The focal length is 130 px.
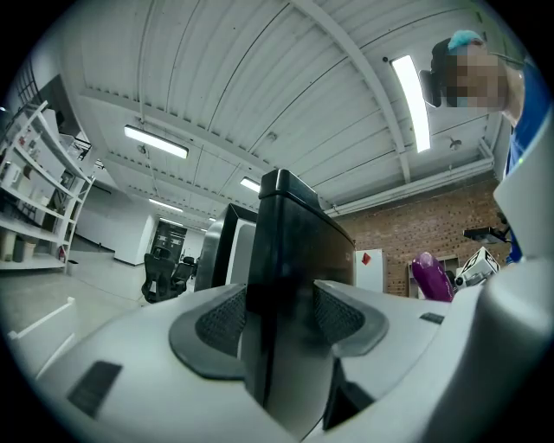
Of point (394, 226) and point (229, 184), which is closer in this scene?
point (394, 226)

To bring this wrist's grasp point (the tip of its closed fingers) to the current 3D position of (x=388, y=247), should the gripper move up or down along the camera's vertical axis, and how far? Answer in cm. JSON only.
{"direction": "down", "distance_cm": 49.0}

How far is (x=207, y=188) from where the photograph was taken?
3.234 m

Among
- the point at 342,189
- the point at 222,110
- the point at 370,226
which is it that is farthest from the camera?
the point at 342,189

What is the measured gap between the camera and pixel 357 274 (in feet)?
6.049

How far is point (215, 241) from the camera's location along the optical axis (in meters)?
0.221

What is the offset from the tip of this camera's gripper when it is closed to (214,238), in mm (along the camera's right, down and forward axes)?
(-136, -14, 135)

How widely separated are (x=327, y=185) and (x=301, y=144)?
3.859 ft

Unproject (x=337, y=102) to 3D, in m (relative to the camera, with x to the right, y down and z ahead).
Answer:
(0.689, -1.368, 1.153)

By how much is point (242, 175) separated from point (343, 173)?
203.1cm

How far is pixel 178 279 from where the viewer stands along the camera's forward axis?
76.84 inches

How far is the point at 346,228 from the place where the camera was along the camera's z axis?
9.394 feet

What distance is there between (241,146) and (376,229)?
9.852 ft

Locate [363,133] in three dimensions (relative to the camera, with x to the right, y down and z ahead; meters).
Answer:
(1.186, -1.197, 1.450)

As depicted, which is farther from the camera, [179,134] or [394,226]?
[394,226]

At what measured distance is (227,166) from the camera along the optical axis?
7.939 ft

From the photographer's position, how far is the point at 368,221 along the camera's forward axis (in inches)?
98.83

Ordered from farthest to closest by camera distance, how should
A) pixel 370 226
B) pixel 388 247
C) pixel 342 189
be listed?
pixel 342 189 > pixel 370 226 > pixel 388 247

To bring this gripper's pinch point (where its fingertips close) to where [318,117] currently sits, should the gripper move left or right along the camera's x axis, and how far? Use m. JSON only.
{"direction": "right", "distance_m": 0.508}

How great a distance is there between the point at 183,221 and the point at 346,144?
5180 mm

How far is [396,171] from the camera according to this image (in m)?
1.911

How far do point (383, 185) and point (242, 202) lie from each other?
372.1 cm

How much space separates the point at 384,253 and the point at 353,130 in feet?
7.327

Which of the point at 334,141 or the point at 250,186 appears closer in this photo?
the point at 334,141

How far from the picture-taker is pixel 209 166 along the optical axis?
2.436 m

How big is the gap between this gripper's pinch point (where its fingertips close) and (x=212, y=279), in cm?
13.1

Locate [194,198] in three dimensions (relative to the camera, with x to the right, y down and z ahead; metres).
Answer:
(-2.595, -0.632, 3.621)
